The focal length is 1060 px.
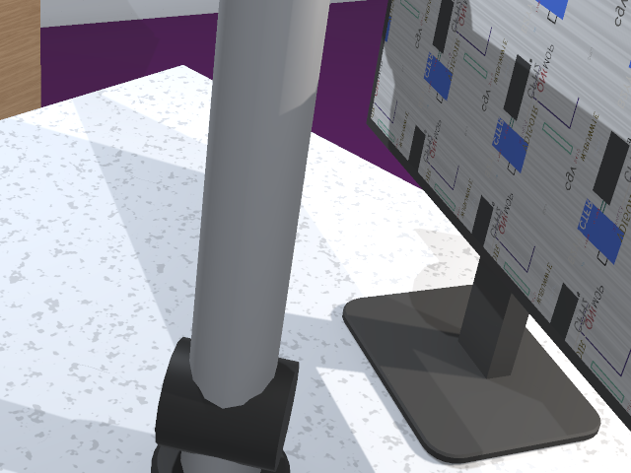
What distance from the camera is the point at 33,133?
1233mm

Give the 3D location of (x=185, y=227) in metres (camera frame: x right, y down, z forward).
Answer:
(-0.135, -0.010, 1.110)

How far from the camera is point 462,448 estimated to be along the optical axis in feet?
2.852

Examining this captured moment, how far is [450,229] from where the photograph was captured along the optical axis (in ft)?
3.867

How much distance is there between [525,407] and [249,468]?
0.283 meters

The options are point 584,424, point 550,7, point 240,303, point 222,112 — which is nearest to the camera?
point 222,112

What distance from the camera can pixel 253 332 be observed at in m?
0.680

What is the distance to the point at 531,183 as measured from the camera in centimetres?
83.8

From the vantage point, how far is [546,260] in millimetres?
829

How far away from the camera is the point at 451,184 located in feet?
3.138

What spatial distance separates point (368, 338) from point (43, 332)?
0.291m

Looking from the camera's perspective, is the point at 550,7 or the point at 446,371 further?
the point at 446,371

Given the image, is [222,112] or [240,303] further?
[240,303]

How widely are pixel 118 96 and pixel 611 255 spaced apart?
0.771 m

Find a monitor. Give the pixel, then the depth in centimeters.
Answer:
(552, 222), 81.7 centimeters

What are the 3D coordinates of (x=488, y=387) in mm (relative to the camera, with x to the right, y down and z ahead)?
(152, 133, 940)

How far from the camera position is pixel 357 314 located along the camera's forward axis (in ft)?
3.294

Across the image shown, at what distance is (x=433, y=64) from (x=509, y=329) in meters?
0.248
